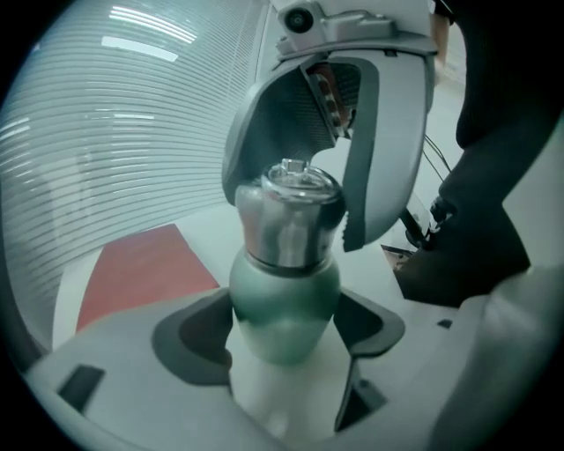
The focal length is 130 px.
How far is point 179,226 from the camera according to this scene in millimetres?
333

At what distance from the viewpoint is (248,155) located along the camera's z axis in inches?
2.84

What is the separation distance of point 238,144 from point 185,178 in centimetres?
47.1

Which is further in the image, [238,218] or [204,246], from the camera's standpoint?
[238,218]

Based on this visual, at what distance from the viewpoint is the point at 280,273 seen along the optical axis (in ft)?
0.179

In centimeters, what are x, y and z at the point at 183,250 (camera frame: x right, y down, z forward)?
(-14.7, 3.8, 17.0)

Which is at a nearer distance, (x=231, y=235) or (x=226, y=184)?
(x=226, y=184)

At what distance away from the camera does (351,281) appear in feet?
0.601

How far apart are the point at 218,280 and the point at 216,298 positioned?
125mm

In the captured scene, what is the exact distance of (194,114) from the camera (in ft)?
1.104

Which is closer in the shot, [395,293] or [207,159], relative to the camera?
[395,293]

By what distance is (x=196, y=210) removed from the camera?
0.459m

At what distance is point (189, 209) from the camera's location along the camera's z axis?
0.436 meters

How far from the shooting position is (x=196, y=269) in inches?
5.40

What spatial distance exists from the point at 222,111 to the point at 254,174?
0.608 metres

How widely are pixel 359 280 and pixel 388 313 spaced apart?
0.163 meters

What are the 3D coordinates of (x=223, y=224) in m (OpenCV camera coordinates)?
(-0.169, -0.003, 0.362)

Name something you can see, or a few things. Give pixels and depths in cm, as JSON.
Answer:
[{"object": "roughly upright travel cup", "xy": [284, 283], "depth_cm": 5.4}]
